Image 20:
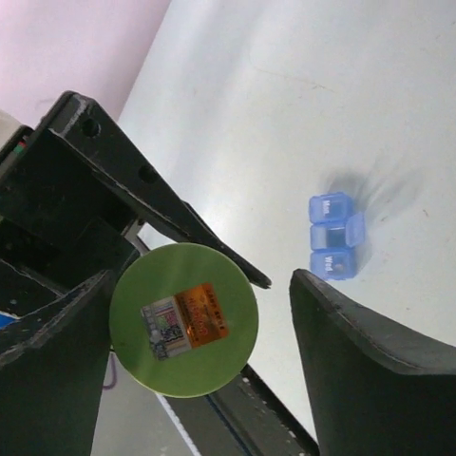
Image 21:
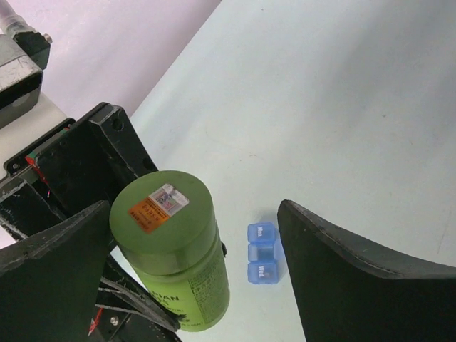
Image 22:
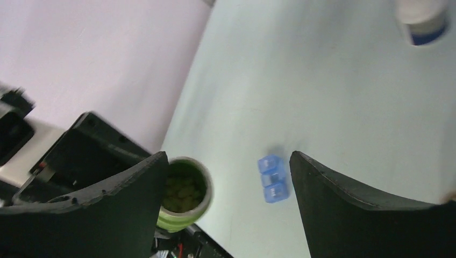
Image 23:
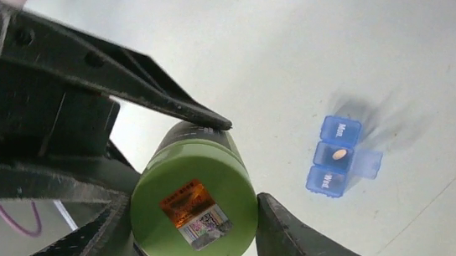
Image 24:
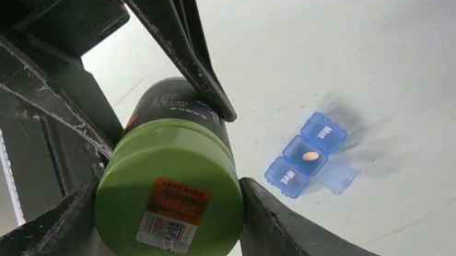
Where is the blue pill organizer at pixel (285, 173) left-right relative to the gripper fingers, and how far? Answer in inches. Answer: right: 4.4
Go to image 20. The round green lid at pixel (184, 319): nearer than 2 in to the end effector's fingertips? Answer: yes
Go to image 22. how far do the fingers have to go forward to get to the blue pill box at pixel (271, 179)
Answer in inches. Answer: 4.8
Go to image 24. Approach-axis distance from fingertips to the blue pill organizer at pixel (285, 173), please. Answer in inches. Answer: 5.5
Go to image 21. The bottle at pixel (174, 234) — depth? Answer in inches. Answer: 5.2
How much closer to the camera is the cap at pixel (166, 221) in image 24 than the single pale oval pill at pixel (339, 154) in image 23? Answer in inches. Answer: 10.2
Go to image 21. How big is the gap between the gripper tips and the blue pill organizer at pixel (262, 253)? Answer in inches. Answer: 12.7
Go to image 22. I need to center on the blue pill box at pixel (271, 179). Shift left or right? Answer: right
